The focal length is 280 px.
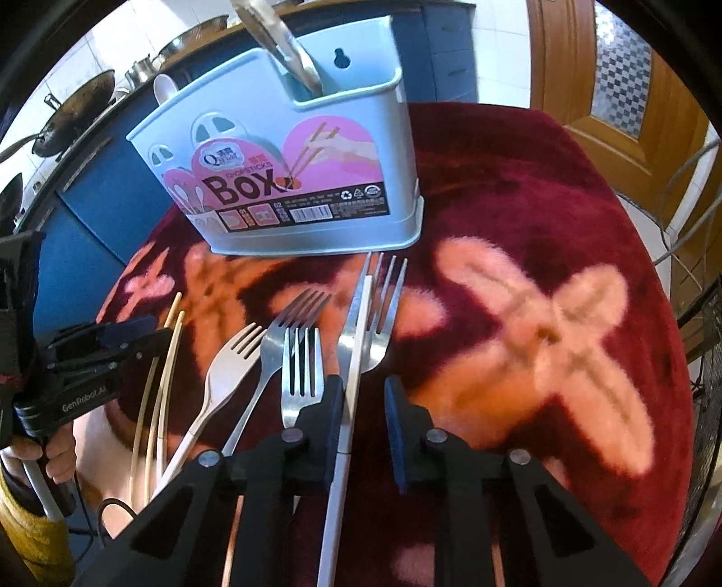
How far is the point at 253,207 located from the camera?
0.161 m

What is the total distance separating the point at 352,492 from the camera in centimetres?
10.5

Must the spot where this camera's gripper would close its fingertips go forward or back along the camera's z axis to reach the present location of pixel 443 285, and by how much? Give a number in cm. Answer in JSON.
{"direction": "forward", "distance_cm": 2.3}

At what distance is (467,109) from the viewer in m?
0.277

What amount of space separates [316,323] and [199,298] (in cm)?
11.2

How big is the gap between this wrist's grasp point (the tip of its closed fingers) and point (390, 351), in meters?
0.023

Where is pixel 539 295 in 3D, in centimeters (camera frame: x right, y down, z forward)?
(10.2, -1.1, 13.6)

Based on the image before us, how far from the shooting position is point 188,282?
209 mm

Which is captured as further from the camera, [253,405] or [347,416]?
[253,405]

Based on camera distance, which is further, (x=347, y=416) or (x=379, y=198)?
(x=379, y=198)

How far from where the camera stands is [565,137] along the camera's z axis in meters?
0.217

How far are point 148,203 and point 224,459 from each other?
67.1 cm

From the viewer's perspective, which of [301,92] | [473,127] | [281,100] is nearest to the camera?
[281,100]

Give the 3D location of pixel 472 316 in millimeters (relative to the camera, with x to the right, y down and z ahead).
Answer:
(58, 2, 137)

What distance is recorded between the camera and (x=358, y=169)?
13.1 centimetres

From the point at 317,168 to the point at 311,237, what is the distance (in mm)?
56

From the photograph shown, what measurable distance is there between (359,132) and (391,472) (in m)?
0.156

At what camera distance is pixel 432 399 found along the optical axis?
0.119 metres

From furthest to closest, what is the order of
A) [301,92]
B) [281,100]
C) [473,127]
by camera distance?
[473,127], [301,92], [281,100]

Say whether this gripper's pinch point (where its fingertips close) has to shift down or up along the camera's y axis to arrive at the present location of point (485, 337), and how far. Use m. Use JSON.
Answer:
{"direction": "up", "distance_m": 0.025}

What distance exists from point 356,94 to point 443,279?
0.360 feet

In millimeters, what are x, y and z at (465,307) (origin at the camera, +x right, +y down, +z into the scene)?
(55, -3, 141)

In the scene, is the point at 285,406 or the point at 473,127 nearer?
the point at 285,406

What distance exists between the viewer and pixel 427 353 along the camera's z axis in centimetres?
13.2

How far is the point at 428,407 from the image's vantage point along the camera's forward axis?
0.117 m

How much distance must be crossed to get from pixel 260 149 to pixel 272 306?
9.7 cm

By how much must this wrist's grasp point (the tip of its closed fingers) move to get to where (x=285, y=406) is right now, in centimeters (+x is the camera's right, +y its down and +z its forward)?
(-4.1, 1.1, 0.4)
